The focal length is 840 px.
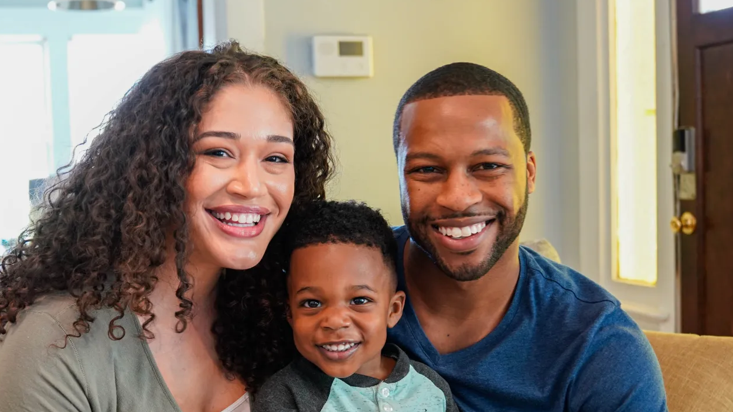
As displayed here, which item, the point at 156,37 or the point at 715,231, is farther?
the point at 156,37

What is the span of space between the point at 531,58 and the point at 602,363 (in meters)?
2.30

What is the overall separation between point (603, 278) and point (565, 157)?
0.52 m

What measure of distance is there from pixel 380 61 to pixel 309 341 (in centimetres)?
209

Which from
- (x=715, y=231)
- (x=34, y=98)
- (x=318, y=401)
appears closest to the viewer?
(x=318, y=401)

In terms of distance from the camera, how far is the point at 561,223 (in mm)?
3481

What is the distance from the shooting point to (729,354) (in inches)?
61.8

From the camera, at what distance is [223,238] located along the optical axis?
1.32 metres

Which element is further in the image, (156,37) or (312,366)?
(156,37)

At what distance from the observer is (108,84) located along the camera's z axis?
6121 millimetres

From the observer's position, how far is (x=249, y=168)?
1314 millimetres

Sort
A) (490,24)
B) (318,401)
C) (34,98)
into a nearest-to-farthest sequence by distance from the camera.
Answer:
1. (318,401)
2. (490,24)
3. (34,98)

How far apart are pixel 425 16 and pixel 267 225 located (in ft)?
7.15

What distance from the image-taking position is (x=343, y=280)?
1.40m

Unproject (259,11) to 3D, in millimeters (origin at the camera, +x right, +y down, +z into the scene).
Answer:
(-405, -738, 3188)

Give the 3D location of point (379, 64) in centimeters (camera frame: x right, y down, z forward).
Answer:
(5, -56, 331)

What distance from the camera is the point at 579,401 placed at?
1.39 meters

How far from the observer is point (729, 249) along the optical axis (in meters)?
2.78

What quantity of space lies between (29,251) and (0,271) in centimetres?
6

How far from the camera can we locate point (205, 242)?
4.34 ft

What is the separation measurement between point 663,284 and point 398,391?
6.35ft

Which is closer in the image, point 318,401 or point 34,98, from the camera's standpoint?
point 318,401

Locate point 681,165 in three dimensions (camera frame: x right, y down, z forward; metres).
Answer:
(1.09, -0.14, 2.91)
